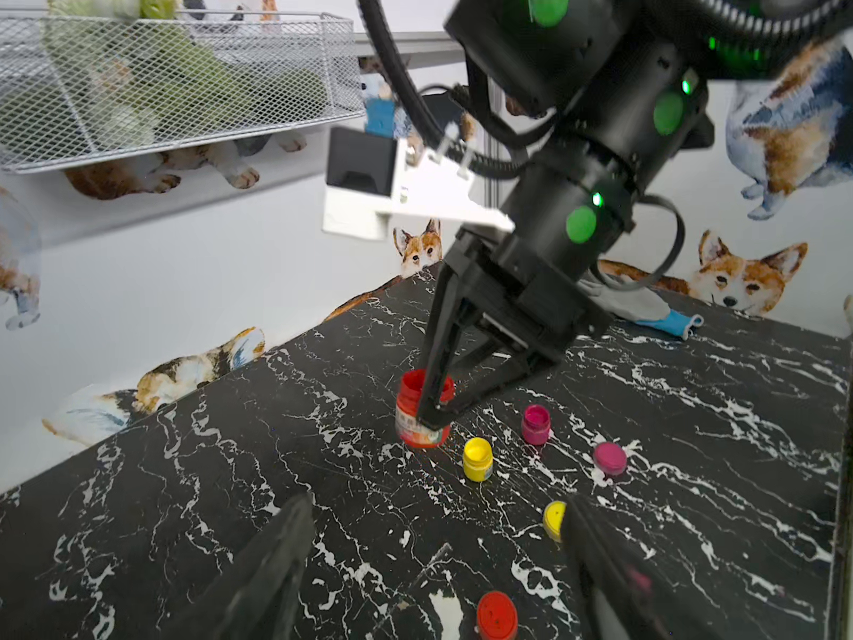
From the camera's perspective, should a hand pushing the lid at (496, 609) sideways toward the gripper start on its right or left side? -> right
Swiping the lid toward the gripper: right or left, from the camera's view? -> left
